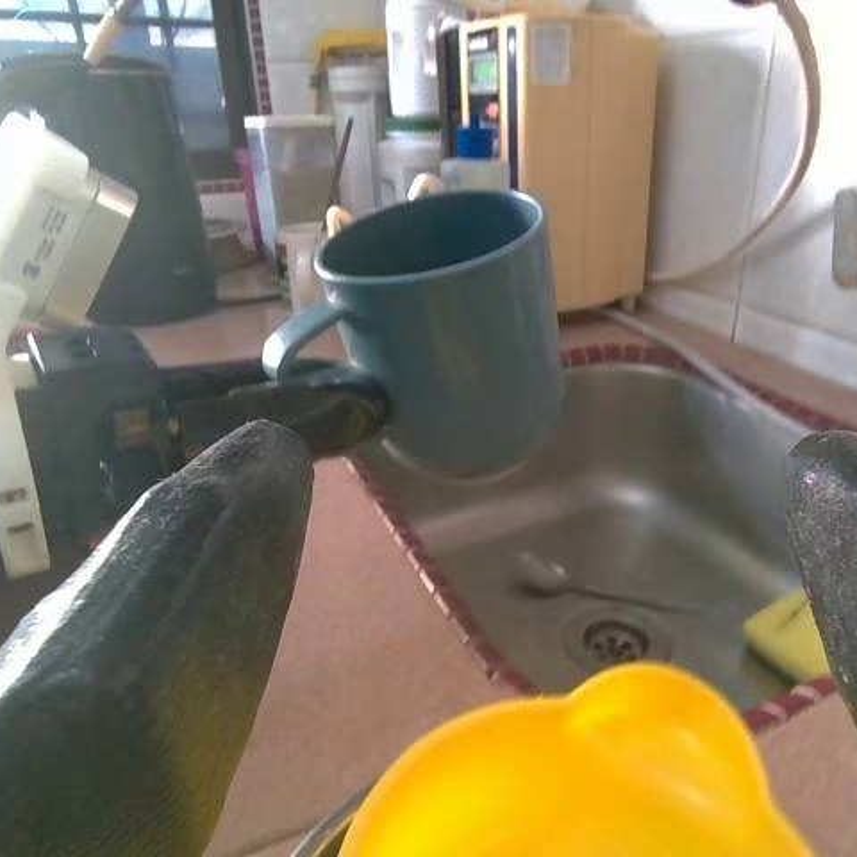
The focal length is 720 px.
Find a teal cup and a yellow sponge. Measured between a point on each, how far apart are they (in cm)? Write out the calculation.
Teal cup: pixel (438, 290), depth: about 22.5 cm
Yellow sponge: pixel (779, 632), depth: about 52.1 cm
Difference across the image: about 29.8 cm
Depth difference = 52.1 - 22.5 = 29.6 cm
Total distance = sqrt(difference across the image^2 + depth difference^2) = sqrt(29.8^2 + 29.6^2) = 42.0 cm
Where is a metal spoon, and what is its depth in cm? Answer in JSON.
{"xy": [545, 579], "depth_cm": 61.4}
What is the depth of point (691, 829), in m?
0.185
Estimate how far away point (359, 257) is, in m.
0.273
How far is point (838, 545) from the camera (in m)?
0.082
